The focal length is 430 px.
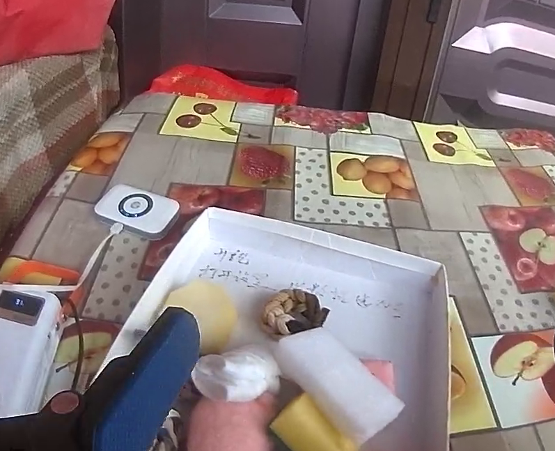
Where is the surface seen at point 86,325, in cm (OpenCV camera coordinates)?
(-18.6, 9.4, 37.4)

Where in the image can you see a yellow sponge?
(313, 436)

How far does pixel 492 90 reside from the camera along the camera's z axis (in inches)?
34.50

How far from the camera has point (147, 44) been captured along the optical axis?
85.9 cm

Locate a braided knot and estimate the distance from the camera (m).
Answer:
(293, 311), 0.380 m

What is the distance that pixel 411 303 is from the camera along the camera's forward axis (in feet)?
1.35

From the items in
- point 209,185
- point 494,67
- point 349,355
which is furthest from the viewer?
point 494,67

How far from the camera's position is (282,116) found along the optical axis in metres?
0.68

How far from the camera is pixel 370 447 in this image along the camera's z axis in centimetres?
29.6

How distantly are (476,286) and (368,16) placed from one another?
0.61 m

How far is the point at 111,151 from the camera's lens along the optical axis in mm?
576

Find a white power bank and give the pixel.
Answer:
(13, 349)

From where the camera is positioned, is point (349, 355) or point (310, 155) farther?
point (310, 155)

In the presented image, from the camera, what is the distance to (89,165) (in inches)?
21.67

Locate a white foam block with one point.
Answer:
(340, 384)

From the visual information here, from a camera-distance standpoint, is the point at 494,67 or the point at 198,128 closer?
the point at 198,128

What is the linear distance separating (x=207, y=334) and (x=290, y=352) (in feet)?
0.28

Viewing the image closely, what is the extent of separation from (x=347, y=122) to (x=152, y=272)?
413 mm

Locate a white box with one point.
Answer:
(438, 286)

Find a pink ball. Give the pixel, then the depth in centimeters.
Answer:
(232,443), 25.8 centimeters

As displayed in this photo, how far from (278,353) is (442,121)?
83.4cm

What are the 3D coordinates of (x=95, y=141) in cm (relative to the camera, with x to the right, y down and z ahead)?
(-27.9, -11.8, 59.6)

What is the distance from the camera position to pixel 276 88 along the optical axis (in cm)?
95.5
